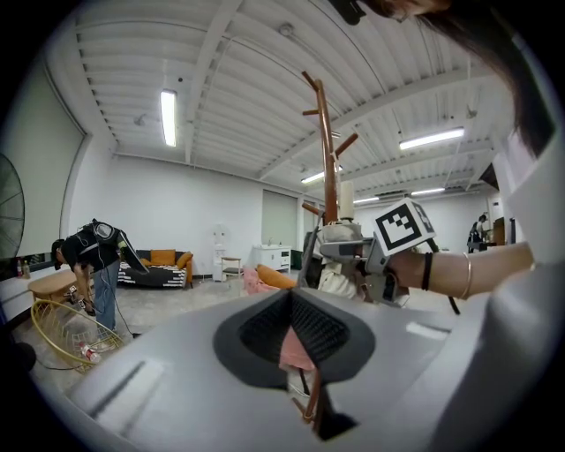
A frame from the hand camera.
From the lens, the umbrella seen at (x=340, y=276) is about 0.8 ft away.
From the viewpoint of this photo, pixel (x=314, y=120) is 5.7 ft away.
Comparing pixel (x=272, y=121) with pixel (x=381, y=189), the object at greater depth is pixel (x=381, y=189).
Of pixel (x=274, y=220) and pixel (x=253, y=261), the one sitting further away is pixel (x=274, y=220).
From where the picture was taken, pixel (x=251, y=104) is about 4.8 ft away.
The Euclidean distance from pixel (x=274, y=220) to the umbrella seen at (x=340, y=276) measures 12.7 ft.
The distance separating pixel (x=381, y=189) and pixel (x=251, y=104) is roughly 14.7 ft.
